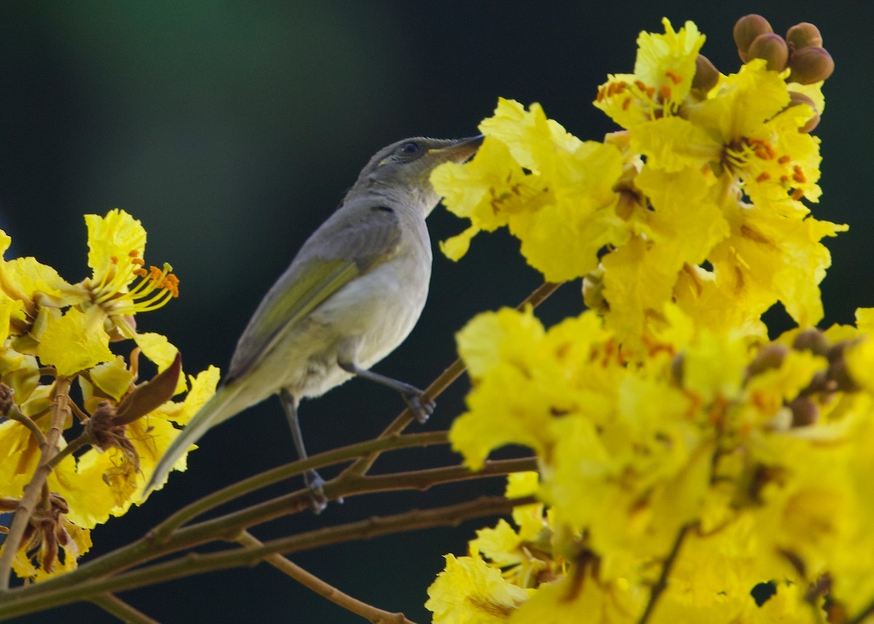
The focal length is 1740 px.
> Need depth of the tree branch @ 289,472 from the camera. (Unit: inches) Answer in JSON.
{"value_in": 17.8}
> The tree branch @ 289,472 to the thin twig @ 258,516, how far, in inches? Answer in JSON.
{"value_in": 0.6}
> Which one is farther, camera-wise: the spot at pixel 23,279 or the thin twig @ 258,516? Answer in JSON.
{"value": "spot at pixel 23,279"}
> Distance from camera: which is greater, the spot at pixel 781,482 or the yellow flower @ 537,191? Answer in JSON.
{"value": "yellow flower @ 537,191"}
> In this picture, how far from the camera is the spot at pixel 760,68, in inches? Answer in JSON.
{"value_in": 19.2}
